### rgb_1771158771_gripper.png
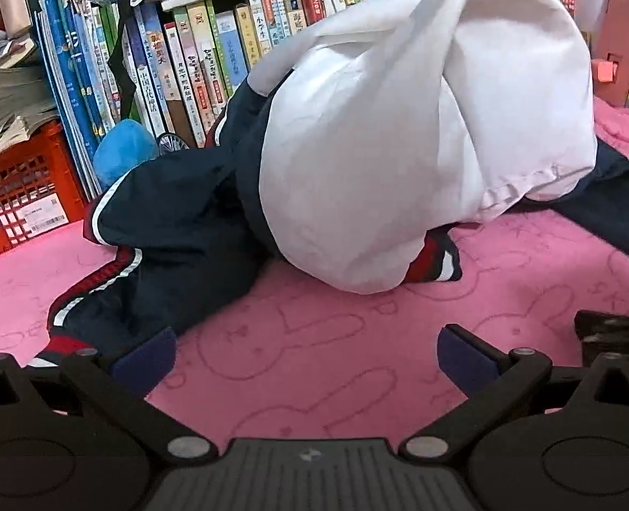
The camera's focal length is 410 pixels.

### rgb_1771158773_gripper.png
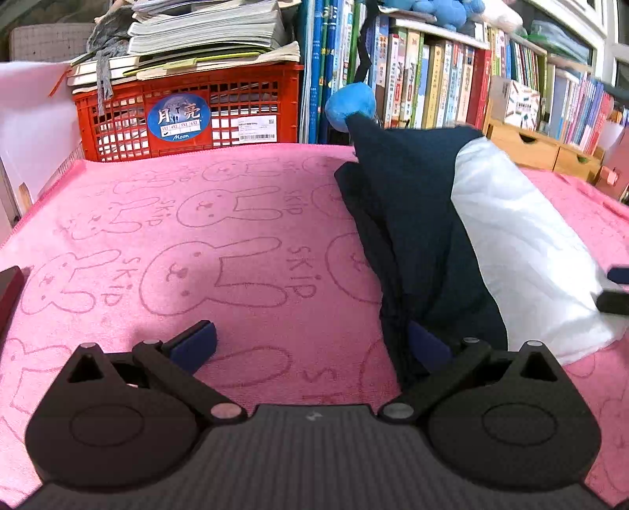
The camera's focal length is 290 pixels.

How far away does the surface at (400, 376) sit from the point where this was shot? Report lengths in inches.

About 5.0 inches

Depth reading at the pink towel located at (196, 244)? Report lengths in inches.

About 8.4 inches

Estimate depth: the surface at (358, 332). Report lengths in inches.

About 6.1 inches

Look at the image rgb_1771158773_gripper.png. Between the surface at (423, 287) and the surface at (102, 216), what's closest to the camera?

The surface at (423, 287)

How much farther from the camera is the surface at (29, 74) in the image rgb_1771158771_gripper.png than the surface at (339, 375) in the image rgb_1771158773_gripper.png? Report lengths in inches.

9.1 inches

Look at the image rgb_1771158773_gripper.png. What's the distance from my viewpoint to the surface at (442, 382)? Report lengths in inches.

About 2.7 inches

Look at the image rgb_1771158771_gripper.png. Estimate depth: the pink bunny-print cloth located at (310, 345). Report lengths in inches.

About 8.8 inches

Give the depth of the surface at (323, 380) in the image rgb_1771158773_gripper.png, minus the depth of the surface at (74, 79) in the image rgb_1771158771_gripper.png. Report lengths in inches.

-9.9 inches

